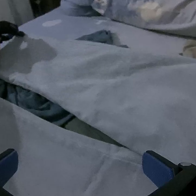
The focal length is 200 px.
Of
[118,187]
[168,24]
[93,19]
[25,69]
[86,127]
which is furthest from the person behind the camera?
[93,19]

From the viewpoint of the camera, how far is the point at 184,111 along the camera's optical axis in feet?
1.02

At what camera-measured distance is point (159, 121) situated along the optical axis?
1.013 ft

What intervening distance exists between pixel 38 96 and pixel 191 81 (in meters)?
0.31

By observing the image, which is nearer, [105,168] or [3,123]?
[105,168]

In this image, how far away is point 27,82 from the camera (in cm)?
42.7

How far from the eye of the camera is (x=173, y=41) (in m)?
0.60

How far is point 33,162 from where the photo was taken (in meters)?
0.32

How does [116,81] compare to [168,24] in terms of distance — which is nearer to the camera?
[116,81]

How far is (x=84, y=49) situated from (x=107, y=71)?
0.09m

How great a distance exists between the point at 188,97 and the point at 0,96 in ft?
1.34

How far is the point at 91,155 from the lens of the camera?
1.044ft

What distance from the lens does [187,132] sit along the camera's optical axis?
11.15 inches

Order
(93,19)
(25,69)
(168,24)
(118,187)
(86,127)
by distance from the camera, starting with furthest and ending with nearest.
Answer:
(93,19), (168,24), (25,69), (86,127), (118,187)

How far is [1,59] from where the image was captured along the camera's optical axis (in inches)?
19.57

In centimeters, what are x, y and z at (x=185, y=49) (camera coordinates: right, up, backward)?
(22.6, 12.5, -47.6)

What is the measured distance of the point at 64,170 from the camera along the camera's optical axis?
303mm

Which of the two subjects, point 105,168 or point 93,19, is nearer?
point 105,168

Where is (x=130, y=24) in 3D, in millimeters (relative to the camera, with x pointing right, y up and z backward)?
(124, 271, -714)

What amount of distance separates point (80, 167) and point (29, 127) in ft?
0.44

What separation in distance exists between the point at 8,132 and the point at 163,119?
0.961 ft

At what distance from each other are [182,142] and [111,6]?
60.5cm

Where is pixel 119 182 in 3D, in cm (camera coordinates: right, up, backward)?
(3.3, -12.3, -27.8)
